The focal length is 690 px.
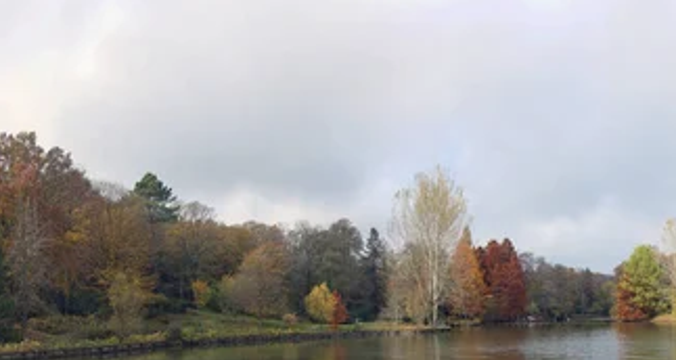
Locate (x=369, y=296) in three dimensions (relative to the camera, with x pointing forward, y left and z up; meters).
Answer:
(68.18, -3.18, -11.56)

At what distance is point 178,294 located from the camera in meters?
59.8

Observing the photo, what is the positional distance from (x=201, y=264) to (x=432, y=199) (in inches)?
809

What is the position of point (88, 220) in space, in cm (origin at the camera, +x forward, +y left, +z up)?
(4731, 1637, -279)

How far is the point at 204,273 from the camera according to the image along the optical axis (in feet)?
195

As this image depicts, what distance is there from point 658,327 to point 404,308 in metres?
22.2

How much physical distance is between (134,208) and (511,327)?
3649 centimetres

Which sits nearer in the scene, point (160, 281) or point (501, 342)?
point (501, 342)

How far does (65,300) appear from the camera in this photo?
149 feet

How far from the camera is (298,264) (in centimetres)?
6389

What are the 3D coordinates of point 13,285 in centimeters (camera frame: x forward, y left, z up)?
(3924, 1768, -587)

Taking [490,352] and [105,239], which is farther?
[105,239]

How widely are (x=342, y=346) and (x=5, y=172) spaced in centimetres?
2346

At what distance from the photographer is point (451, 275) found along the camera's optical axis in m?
63.2

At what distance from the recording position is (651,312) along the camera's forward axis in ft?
250

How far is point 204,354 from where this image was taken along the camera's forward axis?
37.6 m

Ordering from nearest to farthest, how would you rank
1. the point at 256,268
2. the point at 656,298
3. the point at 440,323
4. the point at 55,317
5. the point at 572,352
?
the point at 572,352, the point at 55,317, the point at 256,268, the point at 440,323, the point at 656,298

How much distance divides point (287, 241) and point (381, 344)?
26.4 m

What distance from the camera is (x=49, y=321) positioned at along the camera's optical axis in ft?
134

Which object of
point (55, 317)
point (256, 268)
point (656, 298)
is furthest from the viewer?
point (656, 298)

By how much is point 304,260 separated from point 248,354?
27186 mm

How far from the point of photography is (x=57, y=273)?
4405 centimetres

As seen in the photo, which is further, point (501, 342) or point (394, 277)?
point (394, 277)
